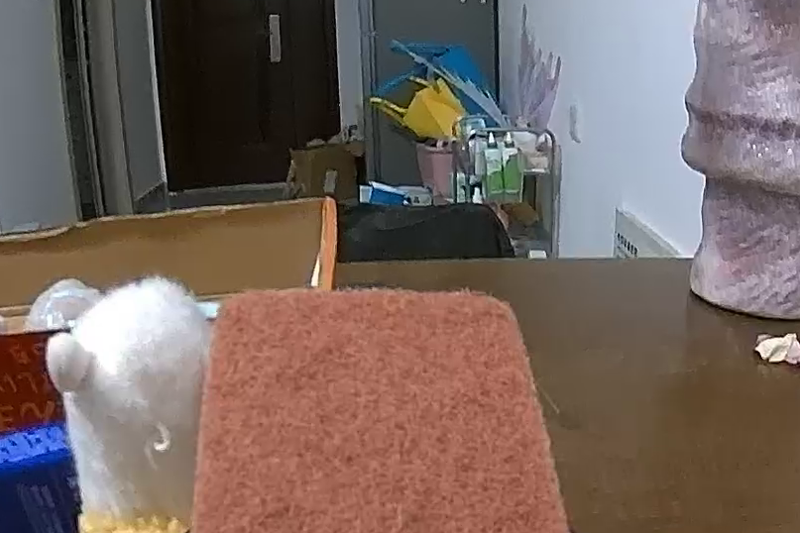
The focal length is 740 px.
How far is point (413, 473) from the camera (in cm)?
12.6
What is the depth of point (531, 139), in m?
1.900
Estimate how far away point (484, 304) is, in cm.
15.5
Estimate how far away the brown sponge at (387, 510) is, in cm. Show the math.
Real size ≈ 6.4 cm
Endpoints: (191, 519), (563, 502)
Size in the image = √((563 − 191)² + (519 − 502)²) = 372 px
Distance from the camera = focal length × real size ÷ size in the image = 740 × 6.4 ÷ 372 = 12.7 cm
